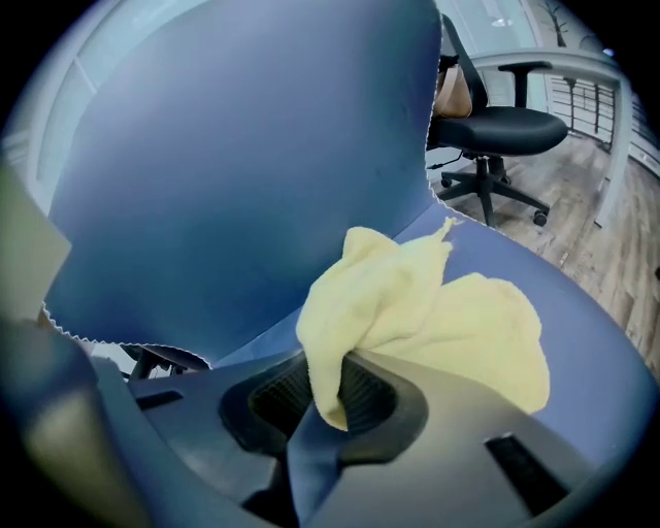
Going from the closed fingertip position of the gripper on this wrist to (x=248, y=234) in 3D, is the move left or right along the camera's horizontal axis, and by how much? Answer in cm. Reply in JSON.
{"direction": "left", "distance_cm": 4.8}

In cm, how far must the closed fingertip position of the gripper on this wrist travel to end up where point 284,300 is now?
5.1

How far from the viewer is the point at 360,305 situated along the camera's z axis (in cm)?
10.5

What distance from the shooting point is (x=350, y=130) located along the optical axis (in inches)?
3.26

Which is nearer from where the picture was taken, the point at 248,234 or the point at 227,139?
the point at 227,139

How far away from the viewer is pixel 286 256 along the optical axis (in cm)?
11.5

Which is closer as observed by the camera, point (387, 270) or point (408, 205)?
point (387, 270)

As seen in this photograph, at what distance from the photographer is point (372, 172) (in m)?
0.103

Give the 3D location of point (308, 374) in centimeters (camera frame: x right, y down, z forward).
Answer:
(-1.4, 7.3, 9.5)

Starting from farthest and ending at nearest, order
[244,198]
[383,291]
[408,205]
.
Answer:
1. [408,205]
2. [383,291]
3. [244,198]

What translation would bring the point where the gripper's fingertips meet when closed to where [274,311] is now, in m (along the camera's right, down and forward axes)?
(-0.044, -0.013, 0.031)

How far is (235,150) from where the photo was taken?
0.069 meters

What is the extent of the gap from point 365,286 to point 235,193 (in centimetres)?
10.5

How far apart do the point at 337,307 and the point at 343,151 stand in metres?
0.107

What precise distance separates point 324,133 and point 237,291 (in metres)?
0.129

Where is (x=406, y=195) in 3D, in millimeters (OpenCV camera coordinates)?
(70, -66, 124)

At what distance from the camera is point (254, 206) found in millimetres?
90

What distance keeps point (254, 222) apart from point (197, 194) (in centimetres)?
4.1

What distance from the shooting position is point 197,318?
11.0cm

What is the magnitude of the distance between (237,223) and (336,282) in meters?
0.082

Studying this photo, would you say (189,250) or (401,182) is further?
(401,182)

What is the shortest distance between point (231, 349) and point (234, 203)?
0.153 metres

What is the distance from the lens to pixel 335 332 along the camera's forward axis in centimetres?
10.0

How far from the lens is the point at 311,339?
102 millimetres

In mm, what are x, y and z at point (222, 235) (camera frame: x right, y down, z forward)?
(-71, -22, 91)

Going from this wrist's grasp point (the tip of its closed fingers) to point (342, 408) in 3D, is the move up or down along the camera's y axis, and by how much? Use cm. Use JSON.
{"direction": "down", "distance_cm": 5.1}

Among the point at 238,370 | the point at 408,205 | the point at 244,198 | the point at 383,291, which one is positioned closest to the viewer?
the point at 238,370
